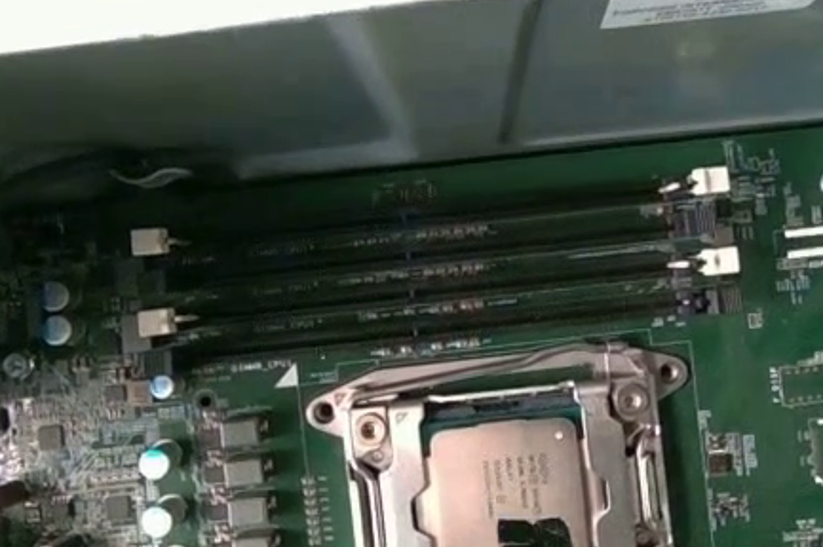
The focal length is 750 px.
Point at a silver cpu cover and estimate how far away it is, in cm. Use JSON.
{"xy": [580, 464], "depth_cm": 19.6}
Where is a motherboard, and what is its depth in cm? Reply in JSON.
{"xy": [242, 413], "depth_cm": 20.3}
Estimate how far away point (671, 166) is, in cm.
20.6
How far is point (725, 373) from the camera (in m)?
0.20
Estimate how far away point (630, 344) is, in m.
0.20
